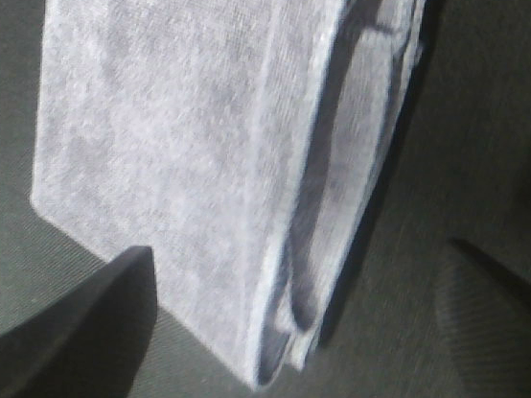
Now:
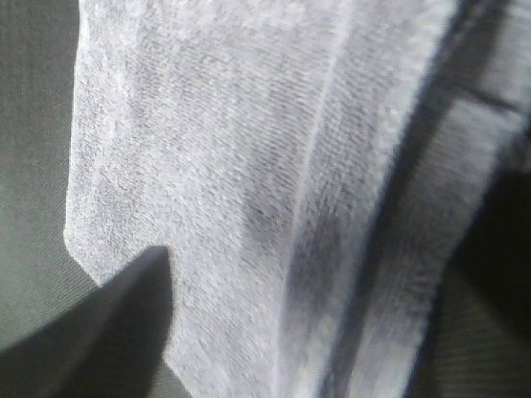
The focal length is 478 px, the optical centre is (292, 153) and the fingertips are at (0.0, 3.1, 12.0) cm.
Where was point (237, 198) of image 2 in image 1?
[201, 130]
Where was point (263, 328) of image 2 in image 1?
[226, 231]
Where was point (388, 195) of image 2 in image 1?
[323, 97]
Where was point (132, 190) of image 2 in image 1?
[104, 141]
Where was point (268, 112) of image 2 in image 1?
[225, 57]
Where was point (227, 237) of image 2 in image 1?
[193, 164]
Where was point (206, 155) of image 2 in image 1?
[173, 99]
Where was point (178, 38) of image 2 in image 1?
[146, 6]
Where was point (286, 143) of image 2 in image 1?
[239, 80]
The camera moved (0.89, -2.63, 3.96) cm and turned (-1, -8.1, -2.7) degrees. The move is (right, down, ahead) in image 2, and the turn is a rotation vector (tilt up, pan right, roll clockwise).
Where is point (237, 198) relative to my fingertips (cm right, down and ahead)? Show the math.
Match in image 1: (201, 130)
Lens distortion: small
Corrected for the turn = (201, 130) rotated by (1, 8.1, 2.7) degrees = (271, 119)
Disparity in y = 119 − 198 = -79 px
Pixels from centre = 119 − 153 = -34 px
Depth = (focal length × move down − pixels from centre × move ahead) / disparity = (478 × (-2.63) − (-34) × 3.96) / (-79) = (-1257.14 − (-134.64)) / (-79) = -1122.5 / (-79) = 14.2 cm
Right of the camera = (x − centre x) × depth / focal length = (237 − 292) × 14.2 / 478 = -1.6 cm
Down from the camera = (y − centre y) × depth / focal length = (198 − 153) × 14.2 / 478 = 1.3 cm
Offset = (right, down, depth) − fingertips = (-1.6, 1.3, 14.2) − (0.0, 3.1, 12.0) = (-1.6, -1.8, 2.2) cm
Between the fingers? no
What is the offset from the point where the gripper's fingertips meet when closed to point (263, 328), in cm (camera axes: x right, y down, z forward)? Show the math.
Match in image 1: (226, 231)
Lens distortion: small
Corrected for the turn = (226, 231) rotated by (1, 8.1, 2.7) degrees = (291, 220)
Disparity in y = 220 − 328 = -108 px
Pixels from centre = 220 − 153 = 67 px
Depth = (focal length × move down − pixels from centre × move ahead) / disparity = (478 × (-2.63) − 67 × 3.96) / (-108) = (-1257.14 − 265.32) / (-108) = -1522.46 / (-108) = 14.1 cm
Right of the camera = (x − centre x) × depth / focal length = (263 − 292) × 14.1 / 478 = -0.9 cm
Down from the camera = (y − centre y) × depth / focal length = (328 − 153) × 14.1 / 478 = 5.2 cm
Offset = (right, down, depth) − fingertips = (-0.9, 5.2, 14.1) − (0.0, 3.1, 12.0) = (-0.9, 2.1, 2.1) cm
Between the fingers? no
